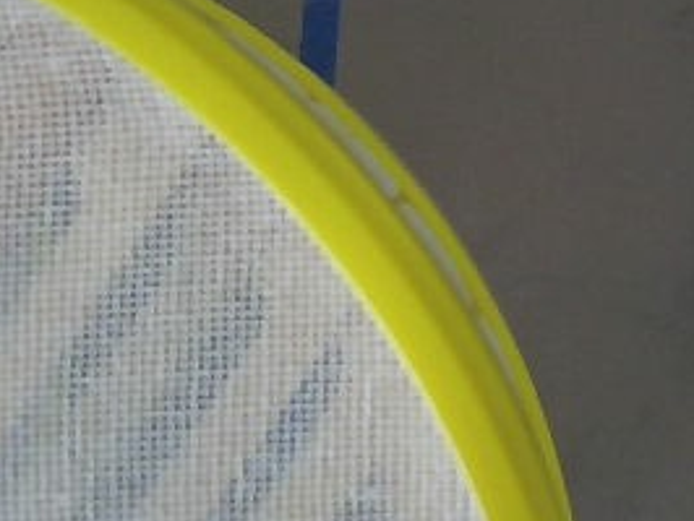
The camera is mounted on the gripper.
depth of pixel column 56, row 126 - 0.152 metres
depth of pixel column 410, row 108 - 0.326 metres
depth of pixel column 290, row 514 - 0.156 metres
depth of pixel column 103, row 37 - 0.122 metres
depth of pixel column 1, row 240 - 0.157 metres
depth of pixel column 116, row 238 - 0.154 metres
